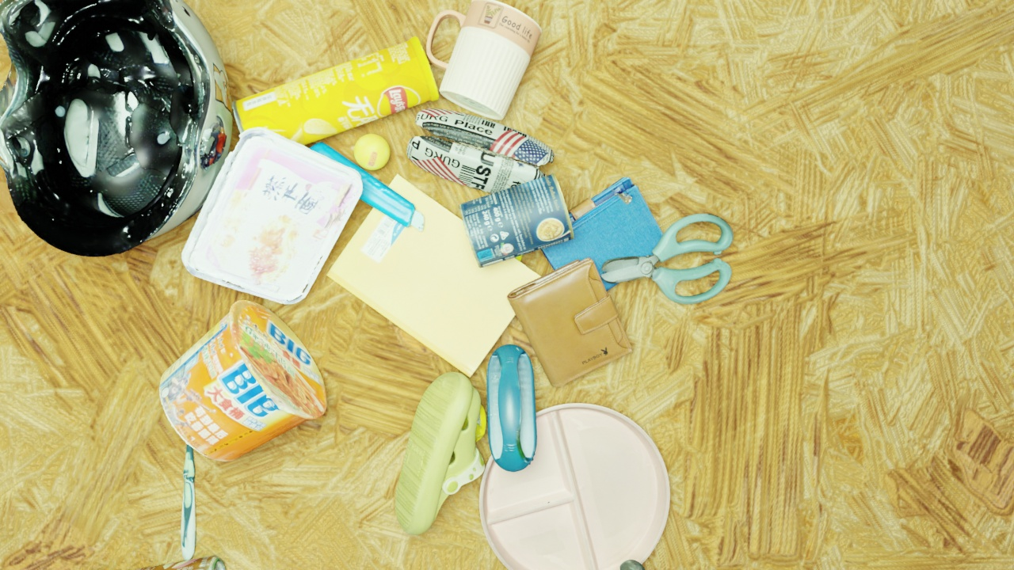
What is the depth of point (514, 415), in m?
0.788
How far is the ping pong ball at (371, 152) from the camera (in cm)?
81.8
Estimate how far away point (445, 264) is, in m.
0.833
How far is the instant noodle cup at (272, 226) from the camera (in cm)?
77.6
